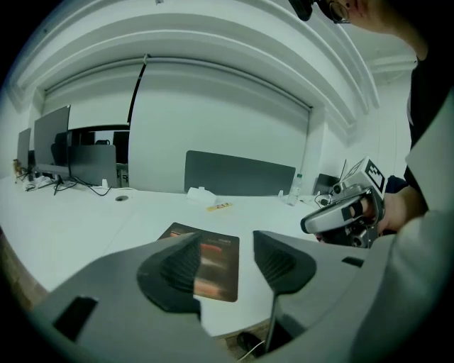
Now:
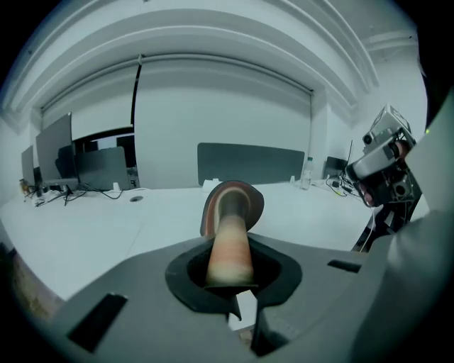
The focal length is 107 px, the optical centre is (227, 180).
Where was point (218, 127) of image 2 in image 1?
[212, 135]
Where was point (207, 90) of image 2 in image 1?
[206, 97]
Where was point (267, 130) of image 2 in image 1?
[261, 143]
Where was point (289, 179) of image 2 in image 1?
[277, 193]
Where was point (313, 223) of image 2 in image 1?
hidden
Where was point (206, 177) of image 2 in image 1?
[192, 185]
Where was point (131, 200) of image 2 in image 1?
[117, 199]
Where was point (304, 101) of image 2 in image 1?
[302, 117]
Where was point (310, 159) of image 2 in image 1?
[299, 176]
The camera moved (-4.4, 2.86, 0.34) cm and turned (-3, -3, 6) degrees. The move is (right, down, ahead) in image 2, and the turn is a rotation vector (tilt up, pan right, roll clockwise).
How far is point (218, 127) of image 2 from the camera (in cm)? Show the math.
In image 1: (212, 135)
Lens distortion: small
Without the rotation = (212, 135) rotated by (3, 3, -6) degrees = (212, 130)
Disparity in x = 212 - 218 = -6 px, too small to triangulate
Depth ~ 78.2 cm
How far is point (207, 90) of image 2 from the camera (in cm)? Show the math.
In image 1: (206, 97)
Lens distortion: too large to triangulate
Depth ~ 67.2 cm
